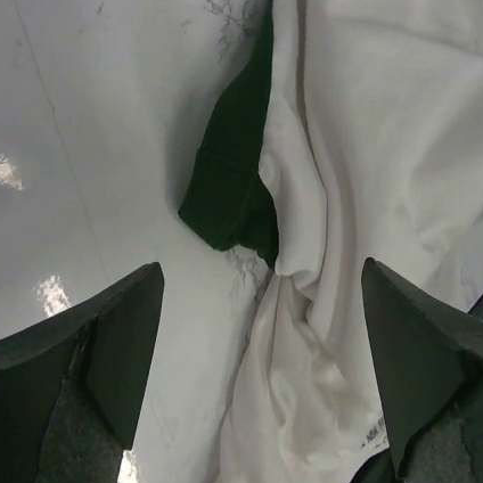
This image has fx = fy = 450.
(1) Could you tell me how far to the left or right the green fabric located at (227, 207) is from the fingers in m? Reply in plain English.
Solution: 0.014 m to the left, roughly.
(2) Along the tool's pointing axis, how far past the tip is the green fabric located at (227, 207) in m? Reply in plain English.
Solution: Around 0.044 m forward.
